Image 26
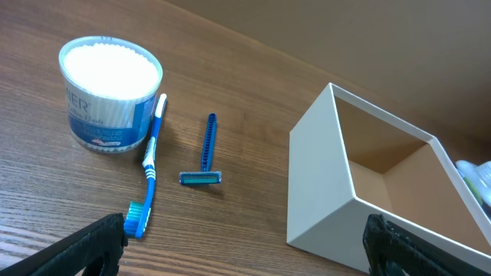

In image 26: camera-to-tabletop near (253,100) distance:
41.6cm
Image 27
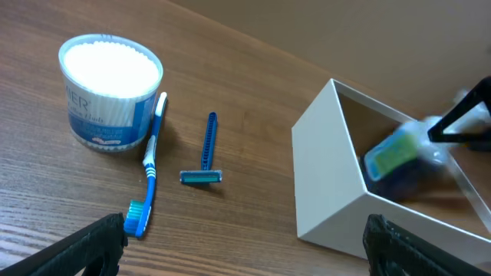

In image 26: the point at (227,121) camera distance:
35.5cm
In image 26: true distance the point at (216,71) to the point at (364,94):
42.1cm
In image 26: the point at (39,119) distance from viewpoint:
24.0cm
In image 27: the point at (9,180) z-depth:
19.6cm
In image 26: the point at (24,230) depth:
18.0cm
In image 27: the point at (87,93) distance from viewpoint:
19.2cm
